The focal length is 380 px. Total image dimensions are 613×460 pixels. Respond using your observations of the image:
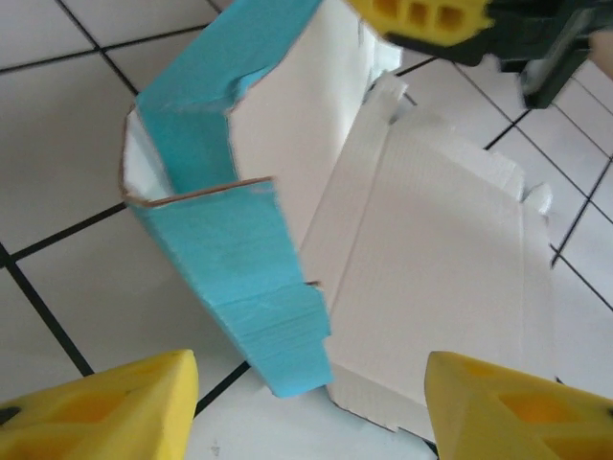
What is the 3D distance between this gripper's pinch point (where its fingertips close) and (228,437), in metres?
0.092

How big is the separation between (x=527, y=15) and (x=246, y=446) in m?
0.196

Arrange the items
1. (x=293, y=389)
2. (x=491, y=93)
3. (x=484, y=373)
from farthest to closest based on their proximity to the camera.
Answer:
(x=491, y=93) > (x=293, y=389) > (x=484, y=373)

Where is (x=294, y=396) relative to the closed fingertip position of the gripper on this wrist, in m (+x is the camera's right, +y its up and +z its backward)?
(-0.006, -0.043, -0.085)

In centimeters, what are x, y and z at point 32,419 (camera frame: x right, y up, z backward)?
(-4.5, -3.1, -6.2)

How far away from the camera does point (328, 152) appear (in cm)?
23.7

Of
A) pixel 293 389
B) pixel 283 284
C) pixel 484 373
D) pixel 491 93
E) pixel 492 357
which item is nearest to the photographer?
pixel 484 373

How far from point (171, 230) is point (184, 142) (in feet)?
0.084

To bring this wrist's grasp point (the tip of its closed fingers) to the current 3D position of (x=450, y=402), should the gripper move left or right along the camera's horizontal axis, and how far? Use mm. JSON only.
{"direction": "right", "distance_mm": 29}

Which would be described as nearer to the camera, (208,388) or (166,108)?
(166,108)

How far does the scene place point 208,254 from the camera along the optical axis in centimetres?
8.3

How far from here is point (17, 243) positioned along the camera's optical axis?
0.165 m

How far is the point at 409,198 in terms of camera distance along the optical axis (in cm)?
26.8

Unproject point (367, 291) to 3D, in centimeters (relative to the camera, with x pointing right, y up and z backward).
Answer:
(3.6, -3.5, -22.0)

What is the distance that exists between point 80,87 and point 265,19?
152 millimetres

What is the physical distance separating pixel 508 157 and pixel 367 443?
27.8 centimetres

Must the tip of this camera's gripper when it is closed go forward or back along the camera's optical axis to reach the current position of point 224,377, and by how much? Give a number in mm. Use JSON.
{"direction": "forward", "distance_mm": 78}

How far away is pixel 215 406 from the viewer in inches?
6.47

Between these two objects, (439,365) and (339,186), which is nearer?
(439,365)

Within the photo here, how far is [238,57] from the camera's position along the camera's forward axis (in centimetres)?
10.0

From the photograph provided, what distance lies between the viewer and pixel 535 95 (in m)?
0.160

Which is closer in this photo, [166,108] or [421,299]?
[166,108]

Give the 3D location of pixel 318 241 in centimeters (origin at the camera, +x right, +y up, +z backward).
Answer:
(0.8, -0.6, -22.3)

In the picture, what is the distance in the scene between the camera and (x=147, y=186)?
84 mm

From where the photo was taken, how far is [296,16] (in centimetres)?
11.7

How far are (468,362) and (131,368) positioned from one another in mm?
72
